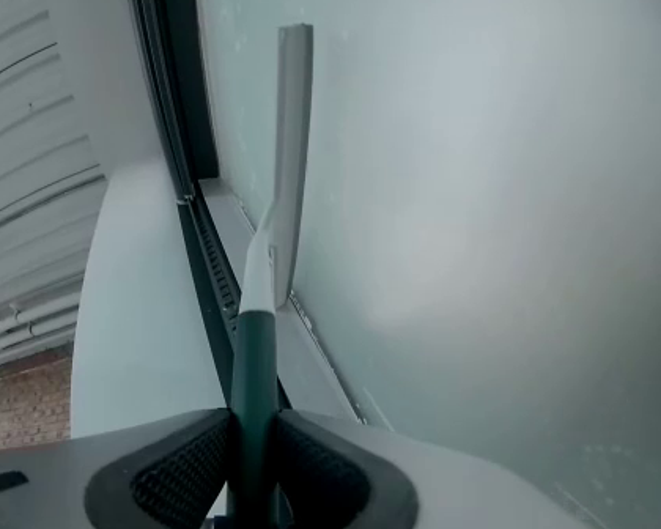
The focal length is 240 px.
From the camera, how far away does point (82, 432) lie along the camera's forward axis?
15.4 cm

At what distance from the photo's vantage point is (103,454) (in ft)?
0.10

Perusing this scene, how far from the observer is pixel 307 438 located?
0.07 meters

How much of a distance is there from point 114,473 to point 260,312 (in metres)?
0.09

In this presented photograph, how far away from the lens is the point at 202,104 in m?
0.40

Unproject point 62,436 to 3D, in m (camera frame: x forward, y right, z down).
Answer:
(0.591, -1.547, 1.032)

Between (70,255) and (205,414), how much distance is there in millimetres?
1941

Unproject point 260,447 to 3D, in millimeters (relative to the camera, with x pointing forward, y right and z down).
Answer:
(82, -26, 79)

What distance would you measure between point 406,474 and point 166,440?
0.07 m

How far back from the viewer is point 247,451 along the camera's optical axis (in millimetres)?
79

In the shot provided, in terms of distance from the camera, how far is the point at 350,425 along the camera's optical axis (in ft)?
0.27

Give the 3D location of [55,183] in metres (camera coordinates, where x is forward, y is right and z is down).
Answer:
(0.762, -1.490, -0.558)

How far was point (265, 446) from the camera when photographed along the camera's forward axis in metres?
0.08

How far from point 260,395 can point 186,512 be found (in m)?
0.06

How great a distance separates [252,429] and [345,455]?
0.05 m

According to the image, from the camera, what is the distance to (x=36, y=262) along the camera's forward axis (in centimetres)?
84.6

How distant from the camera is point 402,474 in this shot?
2.13 inches
